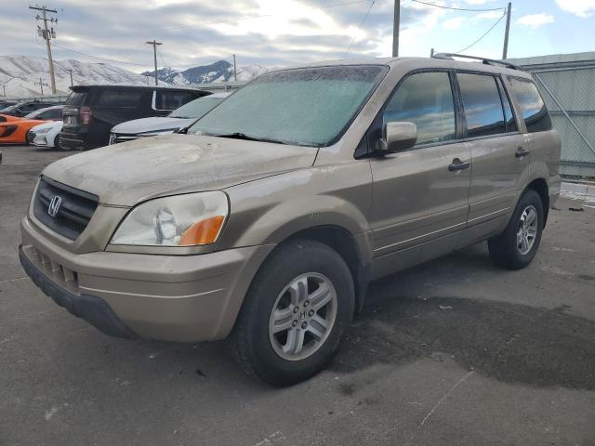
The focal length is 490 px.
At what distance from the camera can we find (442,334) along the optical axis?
3293mm

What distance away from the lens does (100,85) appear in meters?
10.5

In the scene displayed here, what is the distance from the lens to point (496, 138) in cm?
394

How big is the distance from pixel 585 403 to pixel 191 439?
2006 millimetres

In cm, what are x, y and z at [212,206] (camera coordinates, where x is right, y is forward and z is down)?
(-39, 222, -7)

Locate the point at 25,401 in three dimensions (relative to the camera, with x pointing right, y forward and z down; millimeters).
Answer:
(-1398, 2498, 920)

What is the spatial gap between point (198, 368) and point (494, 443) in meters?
1.62

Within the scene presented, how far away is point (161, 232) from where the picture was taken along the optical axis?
7.21ft

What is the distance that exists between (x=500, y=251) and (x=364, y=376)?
93.2 inches

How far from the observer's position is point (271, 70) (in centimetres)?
389

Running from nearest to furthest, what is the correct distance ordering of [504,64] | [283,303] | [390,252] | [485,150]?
[283,303], [390,252], [485,150], [504,64]

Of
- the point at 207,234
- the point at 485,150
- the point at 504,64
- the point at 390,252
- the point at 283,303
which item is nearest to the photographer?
the point at 207,234

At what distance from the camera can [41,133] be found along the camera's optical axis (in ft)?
49.9

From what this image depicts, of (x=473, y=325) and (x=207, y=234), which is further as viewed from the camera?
(x=473, y=325)

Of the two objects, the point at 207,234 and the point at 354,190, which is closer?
the point at 207,234

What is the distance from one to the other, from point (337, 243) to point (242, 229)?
775mm

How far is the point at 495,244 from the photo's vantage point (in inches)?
178

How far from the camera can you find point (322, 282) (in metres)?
2.68

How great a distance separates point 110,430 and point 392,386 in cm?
146

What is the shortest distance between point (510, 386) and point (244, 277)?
162 cm

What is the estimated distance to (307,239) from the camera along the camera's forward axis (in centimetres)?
263

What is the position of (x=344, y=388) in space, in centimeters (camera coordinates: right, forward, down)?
(26, 264, 90)

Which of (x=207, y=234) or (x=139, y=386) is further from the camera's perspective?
(x=139, y=386)
